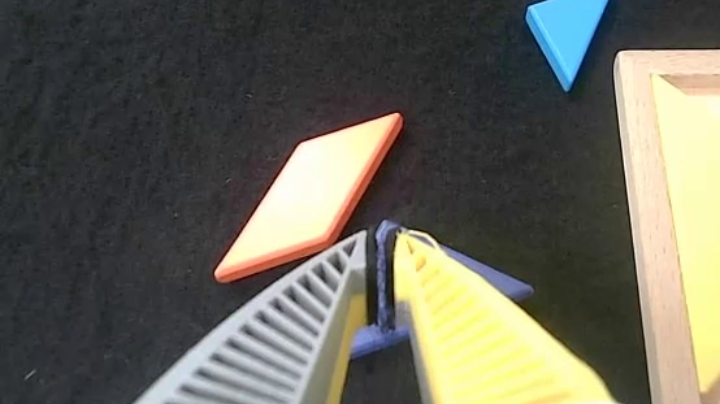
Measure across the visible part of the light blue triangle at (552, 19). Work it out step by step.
Actual size ~ 2.5 cm
Opposite edges: (526, 8), (593, 37)
Size in the image = sqrt((593 - 526)**2 + (37 - 8)**2) = 73 px
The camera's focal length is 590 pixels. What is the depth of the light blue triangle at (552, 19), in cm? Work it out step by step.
Distance = focal length * actual size / size in the image = 590 * 2.5 / 73 = 20.2 cm
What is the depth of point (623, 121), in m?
0.187
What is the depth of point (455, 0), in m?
0.220
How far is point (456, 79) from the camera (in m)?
0.205
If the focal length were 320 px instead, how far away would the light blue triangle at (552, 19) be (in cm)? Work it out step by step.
Distance = focal length * actual size / size in the image = 320 * 2.5 / 73 = 11.0 cm
